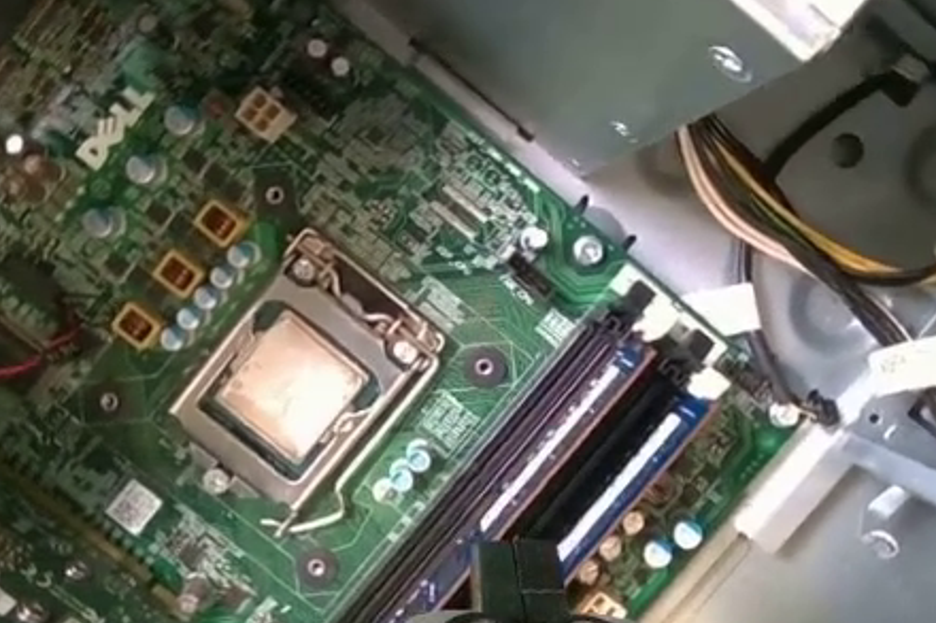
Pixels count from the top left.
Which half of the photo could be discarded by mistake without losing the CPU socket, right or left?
right
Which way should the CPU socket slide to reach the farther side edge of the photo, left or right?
right
